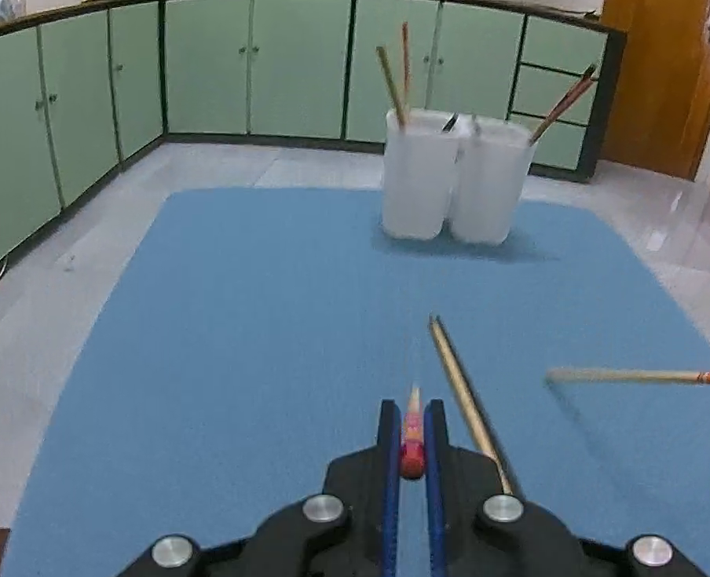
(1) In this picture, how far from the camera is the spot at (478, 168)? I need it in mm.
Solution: 463 mm.
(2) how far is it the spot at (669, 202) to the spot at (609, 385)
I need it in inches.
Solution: 91.4 in.
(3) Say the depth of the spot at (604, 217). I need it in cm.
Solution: 183.0 cm.
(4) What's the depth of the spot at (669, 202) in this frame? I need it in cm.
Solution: 209.8 cm.
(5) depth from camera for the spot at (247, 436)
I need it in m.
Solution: 0.295 m.
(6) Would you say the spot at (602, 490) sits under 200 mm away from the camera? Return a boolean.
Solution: False
